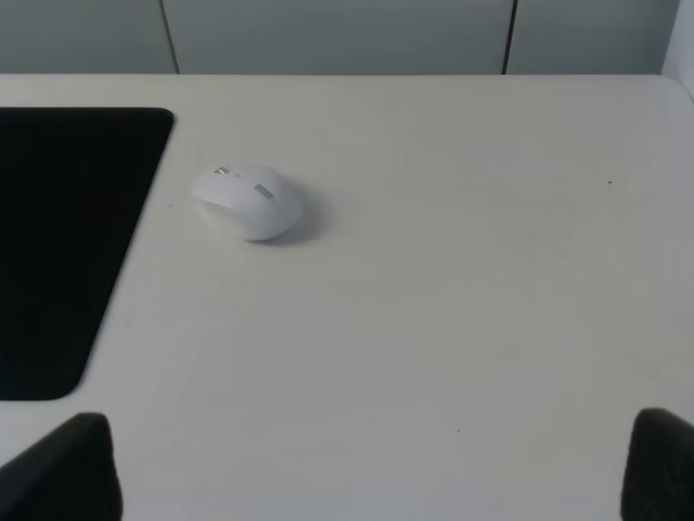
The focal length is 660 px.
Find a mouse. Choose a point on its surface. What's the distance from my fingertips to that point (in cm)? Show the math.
Where the fingertips would meet: at (362, 426), depth ~ 12.0 cm
Mouse: at (249, 192), depth ~ 50.1 cm
Forward = object depth - fingertip depth = 50.1 - 12.0 = 38.1 cm
Right of the fingertips ~ -7.8 cm
Down from the fingertips ~ -8.2 cm
Straight-line distance = sqrt(forward**2 + right**2 + down**2) = sqrt(38.1**2 + (-7.8)**2 + (-8.2)**2) = 39.7 cm
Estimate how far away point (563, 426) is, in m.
0.412
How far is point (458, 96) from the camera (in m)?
0.633
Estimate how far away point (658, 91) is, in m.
0.641
